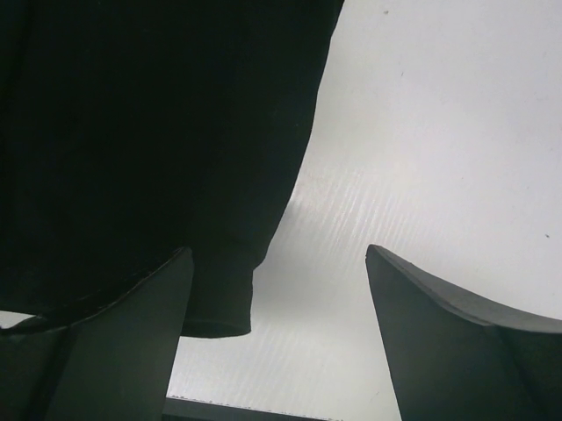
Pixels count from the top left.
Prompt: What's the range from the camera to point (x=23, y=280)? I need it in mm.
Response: 150 mm.

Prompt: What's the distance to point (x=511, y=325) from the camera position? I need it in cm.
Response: 6.3 cm.

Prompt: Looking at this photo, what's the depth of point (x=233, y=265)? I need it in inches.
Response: 7.1 in.

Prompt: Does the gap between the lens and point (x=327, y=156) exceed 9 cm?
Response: Yes.

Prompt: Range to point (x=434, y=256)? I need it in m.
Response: 0.238 m.

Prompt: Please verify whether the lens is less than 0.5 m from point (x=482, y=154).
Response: Yes.

